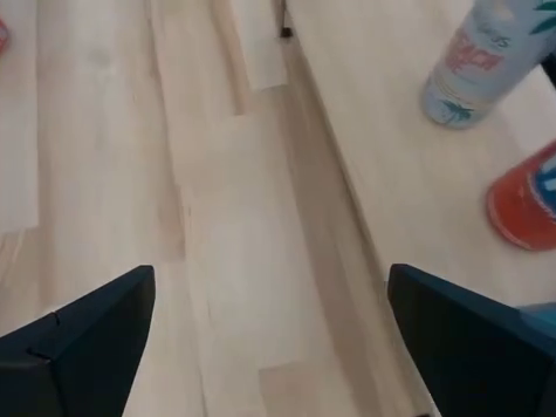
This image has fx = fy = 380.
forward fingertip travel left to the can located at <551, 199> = 121 millimetres.
